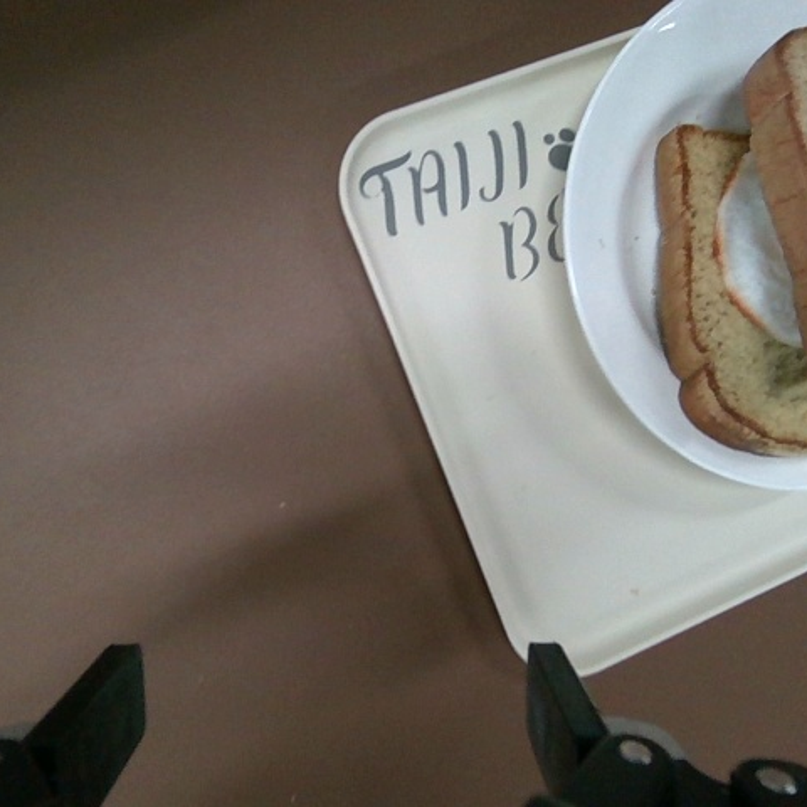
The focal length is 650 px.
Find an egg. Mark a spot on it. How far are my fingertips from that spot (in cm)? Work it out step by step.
Where the fingertips would meet: at (337, 657), depth ≈ 16.4 cm
Egg: at (759, 254), depth ≈ 27.0 cm
Forward = object depth - fingertip depth = 27.0 - 16.4 = 10.6 cm
Right of the fingertips ≈ 16.9 cm
Down from the fingertips ≈ -12.8 cm
Distance = √(forward² + right² + down²) = √(10.6² + 16.9² + (-12.8)²) = 23.7 cm
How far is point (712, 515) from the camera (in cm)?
31.1
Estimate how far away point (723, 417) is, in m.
0.267
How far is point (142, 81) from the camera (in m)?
0.270
